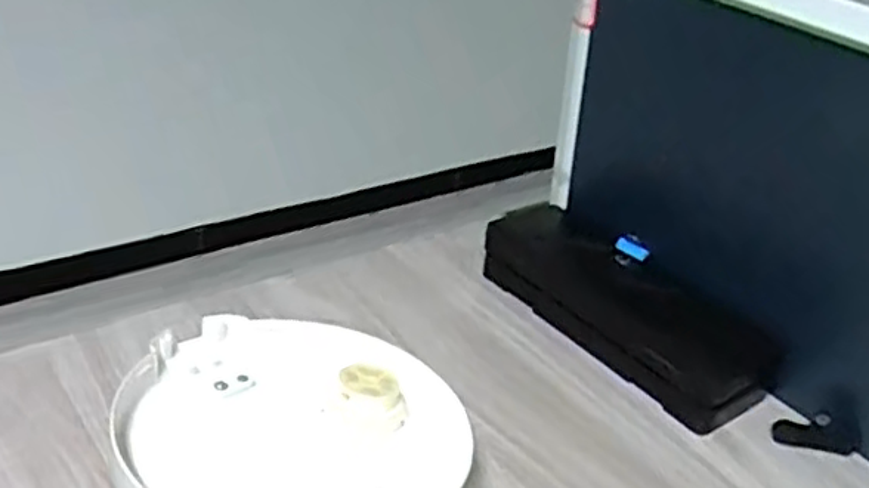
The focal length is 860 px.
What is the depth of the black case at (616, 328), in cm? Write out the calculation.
Edge pixels: (505, 214), (758, 401)
Actual span ≈ 26.3 cm
Span in pixels = √((758 − 505)² + (401 − 214)²) = 315 px
Distance = focal length × actual span ÷ span in pixels = 860 × 26.3 ÷ 315 = 71.8 cm
